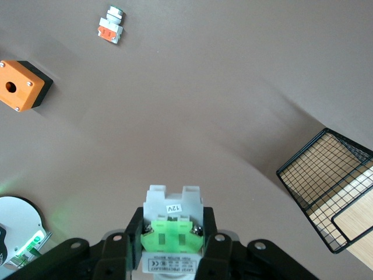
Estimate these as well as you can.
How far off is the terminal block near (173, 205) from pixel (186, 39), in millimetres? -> around 411 mm
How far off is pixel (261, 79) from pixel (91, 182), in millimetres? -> around 487 mm
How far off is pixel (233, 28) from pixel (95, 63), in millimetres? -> around 300 mm
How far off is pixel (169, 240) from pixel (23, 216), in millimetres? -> around 636 mm
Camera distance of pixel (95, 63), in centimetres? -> around 48.6 cm
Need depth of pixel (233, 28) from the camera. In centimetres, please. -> around 45.4 cm
